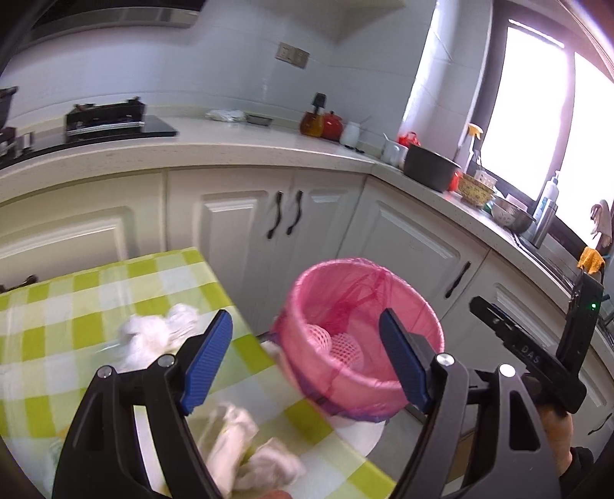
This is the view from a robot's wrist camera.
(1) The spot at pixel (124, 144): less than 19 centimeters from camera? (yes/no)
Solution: No
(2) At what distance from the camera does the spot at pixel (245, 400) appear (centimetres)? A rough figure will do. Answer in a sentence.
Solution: The spot at pixel (245, 400) is at a depth of 23 centimeters.
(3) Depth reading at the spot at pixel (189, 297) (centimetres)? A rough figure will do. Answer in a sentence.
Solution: The z-distance from the camera to the spot at pixel (189, 297) is 33 centimeters.
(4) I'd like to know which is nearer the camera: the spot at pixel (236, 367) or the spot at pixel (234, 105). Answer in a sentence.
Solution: Comparing the spot at pixel (236, 367) and the spot at pixel (234, 105), the smaller distance from the camera belongs to the spot at pixel (236, 367).
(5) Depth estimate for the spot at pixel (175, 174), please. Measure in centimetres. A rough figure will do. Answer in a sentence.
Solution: Seen from the camera, the spot at pixel (175, 174) lies at a depth of 35 centimeters.
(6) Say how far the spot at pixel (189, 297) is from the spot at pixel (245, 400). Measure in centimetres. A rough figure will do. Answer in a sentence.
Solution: The spot at pixel (189, 297) and the spot at pixel (245, 400) are 18 centimeters apart.
